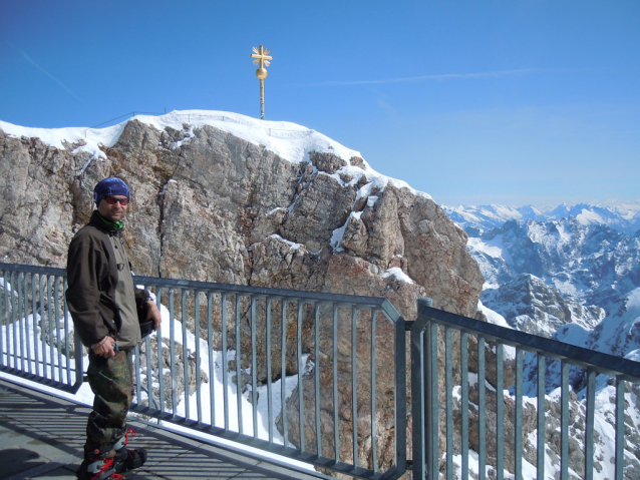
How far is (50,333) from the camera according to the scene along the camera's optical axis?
5273mm

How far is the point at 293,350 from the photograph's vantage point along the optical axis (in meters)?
21.4

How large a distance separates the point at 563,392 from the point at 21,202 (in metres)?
23.1

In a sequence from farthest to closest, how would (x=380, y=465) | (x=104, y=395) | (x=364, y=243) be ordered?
1. (x=364, y=243)
2. (x=380, y=465)
3. (x=104, y=395)

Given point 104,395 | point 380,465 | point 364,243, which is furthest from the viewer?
point 364,243

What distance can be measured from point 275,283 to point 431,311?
1883cm

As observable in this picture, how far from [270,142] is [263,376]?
12.3 m

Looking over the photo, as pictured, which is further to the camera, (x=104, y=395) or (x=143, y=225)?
(x=143, y=225)

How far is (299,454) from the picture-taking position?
3.52 m

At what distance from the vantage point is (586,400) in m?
1.92

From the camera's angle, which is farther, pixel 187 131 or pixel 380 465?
pixel 187 131

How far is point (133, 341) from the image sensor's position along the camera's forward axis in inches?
125

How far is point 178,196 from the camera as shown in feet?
74.4

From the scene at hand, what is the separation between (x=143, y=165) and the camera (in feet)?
74.5

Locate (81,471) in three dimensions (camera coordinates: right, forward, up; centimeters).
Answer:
(-163, 306, -158)

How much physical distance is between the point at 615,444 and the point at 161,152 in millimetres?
24086

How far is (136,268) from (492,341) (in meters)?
21.0

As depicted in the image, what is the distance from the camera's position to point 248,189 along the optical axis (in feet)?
77.0

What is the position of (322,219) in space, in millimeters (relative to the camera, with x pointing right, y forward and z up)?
(127, 22672, 1014)

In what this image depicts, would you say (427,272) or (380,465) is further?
(427,272)

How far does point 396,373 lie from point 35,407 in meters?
3.87

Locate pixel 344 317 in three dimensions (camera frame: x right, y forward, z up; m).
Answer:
(1.06, 19.33, -3.33)

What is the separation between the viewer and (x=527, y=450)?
2112 cm
